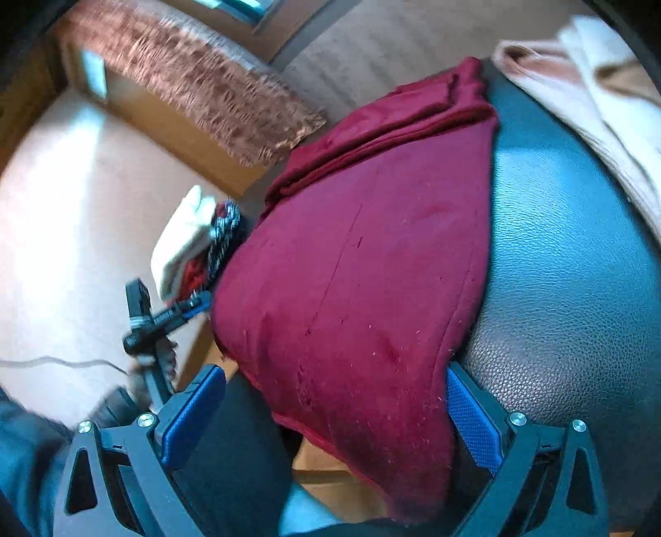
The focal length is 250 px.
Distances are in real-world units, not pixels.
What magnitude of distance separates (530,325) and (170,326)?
44.8 centimetres

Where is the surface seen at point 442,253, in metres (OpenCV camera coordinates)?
(0.070, -0.022, 0.147)

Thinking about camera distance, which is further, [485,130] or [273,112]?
[273,112]

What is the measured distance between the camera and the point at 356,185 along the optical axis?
0.273 metres

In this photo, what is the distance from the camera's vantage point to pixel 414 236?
172 millimetres

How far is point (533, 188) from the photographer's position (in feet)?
0.391

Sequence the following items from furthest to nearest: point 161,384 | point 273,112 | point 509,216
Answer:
point 273,112, point 161,384, point 509,216

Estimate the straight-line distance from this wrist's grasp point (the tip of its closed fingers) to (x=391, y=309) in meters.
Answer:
0.050

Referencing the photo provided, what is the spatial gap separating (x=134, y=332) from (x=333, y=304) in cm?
34.9

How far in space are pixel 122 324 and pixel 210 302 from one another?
1509 millimetres

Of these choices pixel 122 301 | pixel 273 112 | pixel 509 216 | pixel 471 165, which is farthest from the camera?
pixel 122 301

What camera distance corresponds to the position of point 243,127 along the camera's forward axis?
2.488 ft

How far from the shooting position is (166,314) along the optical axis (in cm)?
35.7

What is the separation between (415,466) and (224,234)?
1.828 feet

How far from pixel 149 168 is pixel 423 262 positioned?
79.61 inches

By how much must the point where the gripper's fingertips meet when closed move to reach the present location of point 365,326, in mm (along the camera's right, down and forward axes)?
(22, -12, 31)

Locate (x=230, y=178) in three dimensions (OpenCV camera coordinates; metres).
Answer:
(-0.687, -0.761, 1.565)

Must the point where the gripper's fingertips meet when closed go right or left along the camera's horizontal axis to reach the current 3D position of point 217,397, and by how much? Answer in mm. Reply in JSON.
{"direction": "left", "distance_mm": 51}

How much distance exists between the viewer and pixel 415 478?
0.103 metres

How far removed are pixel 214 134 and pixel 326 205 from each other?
852 millimetres

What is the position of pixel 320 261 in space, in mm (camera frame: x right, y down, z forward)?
(-9, -25, 239)

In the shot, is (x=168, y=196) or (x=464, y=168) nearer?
(x=464, y=168)

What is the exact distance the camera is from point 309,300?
0.216 meters

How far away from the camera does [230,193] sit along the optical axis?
1.759 metres

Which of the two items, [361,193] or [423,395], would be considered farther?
[361,193]

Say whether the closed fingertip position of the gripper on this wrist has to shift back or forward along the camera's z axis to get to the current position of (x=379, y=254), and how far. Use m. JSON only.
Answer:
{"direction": "forward", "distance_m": 0.058}

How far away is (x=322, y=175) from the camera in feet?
1.183
